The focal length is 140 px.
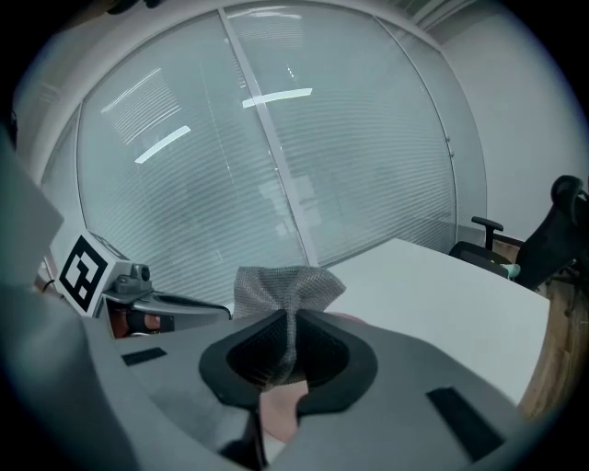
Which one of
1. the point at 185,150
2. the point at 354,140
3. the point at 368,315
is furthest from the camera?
the point at 354,140

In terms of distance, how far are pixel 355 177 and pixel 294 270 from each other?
0.487 m

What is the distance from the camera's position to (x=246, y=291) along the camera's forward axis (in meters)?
0.118

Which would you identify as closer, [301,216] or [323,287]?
[323,287]

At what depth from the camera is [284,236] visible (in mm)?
483

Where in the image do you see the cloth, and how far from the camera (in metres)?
(282, 287), 0.112 metres

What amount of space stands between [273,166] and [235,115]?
0.750 ft

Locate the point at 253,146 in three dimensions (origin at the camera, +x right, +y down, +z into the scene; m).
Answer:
(-0.134, -0.291, 0.395)

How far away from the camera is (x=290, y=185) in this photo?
43.4 centimetres

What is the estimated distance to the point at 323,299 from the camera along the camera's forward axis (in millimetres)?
111

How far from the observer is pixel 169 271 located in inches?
17.18

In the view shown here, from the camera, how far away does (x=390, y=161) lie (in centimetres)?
47.1

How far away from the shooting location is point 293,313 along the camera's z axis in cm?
10.2

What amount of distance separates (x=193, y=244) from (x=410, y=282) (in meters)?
0.684

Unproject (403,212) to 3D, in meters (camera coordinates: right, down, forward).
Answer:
(0.493, -0.111, 0.533)

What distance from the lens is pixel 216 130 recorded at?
0.359 m

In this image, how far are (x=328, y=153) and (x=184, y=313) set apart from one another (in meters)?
0.541

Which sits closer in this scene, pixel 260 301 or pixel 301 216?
pixel 260 301
